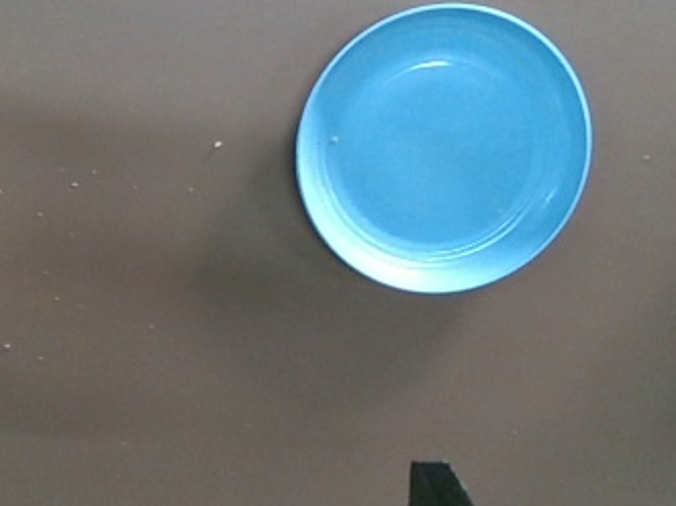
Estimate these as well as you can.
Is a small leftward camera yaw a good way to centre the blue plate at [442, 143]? No
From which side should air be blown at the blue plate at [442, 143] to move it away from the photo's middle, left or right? Left
